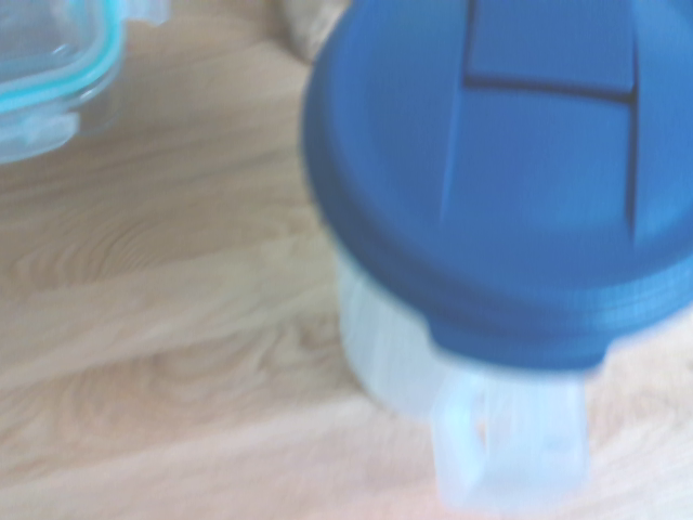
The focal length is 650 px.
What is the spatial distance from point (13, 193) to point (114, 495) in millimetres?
198

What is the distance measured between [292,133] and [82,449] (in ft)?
0.76

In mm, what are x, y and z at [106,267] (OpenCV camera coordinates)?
(-146, 8, 400)

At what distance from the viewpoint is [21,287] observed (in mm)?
396

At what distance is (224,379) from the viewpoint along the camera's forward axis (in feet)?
1.24

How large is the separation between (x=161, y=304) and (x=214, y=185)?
84mm

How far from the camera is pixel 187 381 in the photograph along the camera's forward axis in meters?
0.38

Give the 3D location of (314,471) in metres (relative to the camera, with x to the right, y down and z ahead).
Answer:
(-0.018, 0.120, 0.362)

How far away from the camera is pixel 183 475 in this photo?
0.36 metres

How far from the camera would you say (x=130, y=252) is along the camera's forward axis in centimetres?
40.3

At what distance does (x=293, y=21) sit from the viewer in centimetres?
45.9

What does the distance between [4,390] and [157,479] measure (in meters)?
0.10

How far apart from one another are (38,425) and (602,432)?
1.037 ft

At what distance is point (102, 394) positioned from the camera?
0.37m

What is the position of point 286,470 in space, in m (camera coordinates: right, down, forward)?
(-0.034, 0.119, 0.361)

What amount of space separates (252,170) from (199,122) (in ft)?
0.16

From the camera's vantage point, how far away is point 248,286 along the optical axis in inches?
15.72

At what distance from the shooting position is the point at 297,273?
1.328ft
